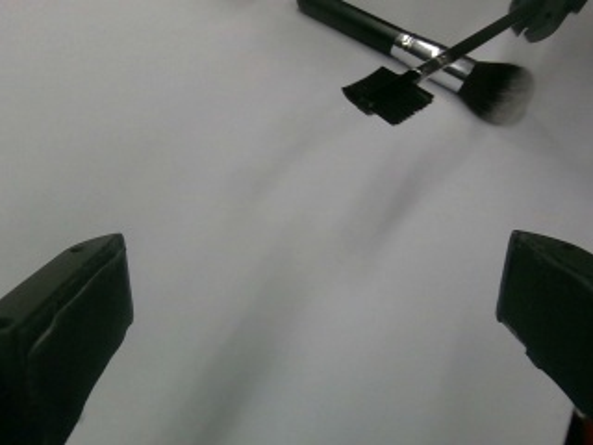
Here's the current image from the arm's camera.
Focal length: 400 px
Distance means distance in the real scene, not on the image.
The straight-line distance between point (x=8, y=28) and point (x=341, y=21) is 21.0 cm.
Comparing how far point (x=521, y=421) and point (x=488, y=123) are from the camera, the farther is point (x=488, y=123).
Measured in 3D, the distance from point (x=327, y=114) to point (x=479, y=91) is 9.2 cm.
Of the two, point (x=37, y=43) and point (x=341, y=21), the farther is point (x=341, y=21).
